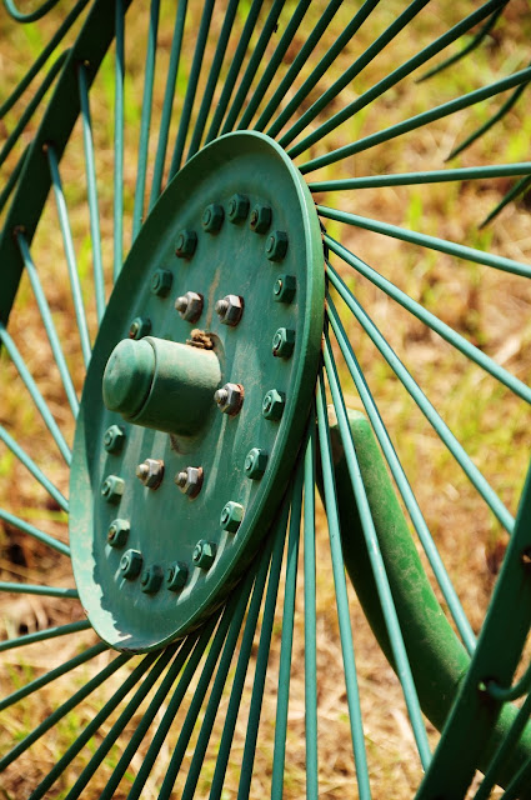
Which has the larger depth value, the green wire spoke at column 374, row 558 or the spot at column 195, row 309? the spot at column 195, row 309
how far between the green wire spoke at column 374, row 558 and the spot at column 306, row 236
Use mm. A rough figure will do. 215 millimeters
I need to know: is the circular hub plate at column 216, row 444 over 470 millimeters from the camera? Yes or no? yes
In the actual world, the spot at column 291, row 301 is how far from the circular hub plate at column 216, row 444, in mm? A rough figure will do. 123 millimeters
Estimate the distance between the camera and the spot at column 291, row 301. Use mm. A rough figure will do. 1093 millimeters
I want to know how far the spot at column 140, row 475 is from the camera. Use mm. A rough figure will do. 1207 millimeters
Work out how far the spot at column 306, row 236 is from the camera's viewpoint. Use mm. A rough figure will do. 1069 millimeters
